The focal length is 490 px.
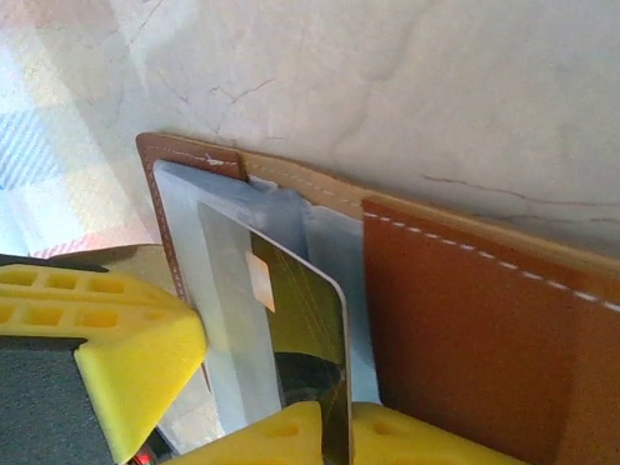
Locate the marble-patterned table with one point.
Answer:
(536, 54)

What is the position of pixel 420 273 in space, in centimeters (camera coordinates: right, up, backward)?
(1.7, -0.6, -7.3)

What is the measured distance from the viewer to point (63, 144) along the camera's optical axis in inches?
10.00

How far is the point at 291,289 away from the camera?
0.09 metres

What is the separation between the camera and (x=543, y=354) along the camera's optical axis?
0.198 feet

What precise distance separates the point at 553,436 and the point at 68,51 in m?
0.20

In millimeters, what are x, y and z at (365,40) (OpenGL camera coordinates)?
(8, 29, -75)

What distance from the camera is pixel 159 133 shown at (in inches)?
5.70

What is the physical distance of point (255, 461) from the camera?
7.0 cm

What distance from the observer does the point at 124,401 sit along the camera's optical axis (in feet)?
0.40

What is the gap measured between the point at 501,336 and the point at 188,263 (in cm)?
9.6

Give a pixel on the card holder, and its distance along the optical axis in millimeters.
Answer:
(524,355), 63 millimeters

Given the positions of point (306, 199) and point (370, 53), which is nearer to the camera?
point (370, 53)

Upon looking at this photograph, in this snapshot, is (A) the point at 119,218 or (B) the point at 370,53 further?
(A) the point at 119,218

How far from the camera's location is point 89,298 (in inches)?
5.46

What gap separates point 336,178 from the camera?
8.8 cm

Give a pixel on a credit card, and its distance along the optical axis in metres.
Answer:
[264, 298], 0.101 metres

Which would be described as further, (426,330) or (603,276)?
(426,330)

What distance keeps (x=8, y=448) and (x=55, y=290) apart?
4.2 cm
